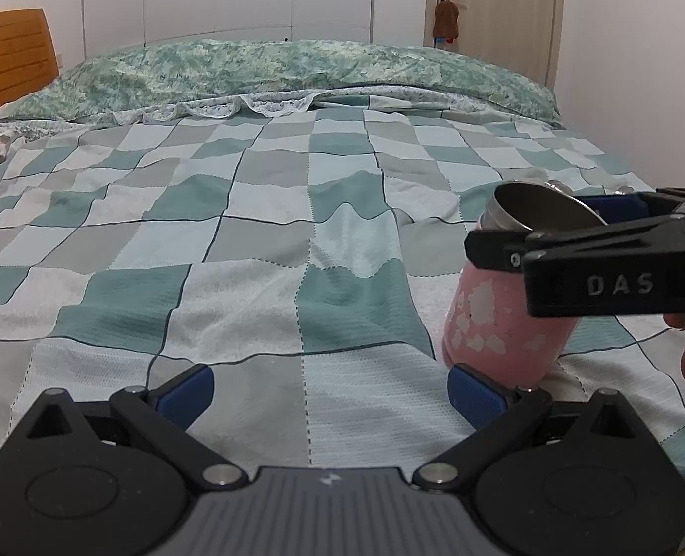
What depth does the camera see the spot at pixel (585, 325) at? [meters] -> 0.256 meters
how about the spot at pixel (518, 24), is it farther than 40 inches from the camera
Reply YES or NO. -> YES
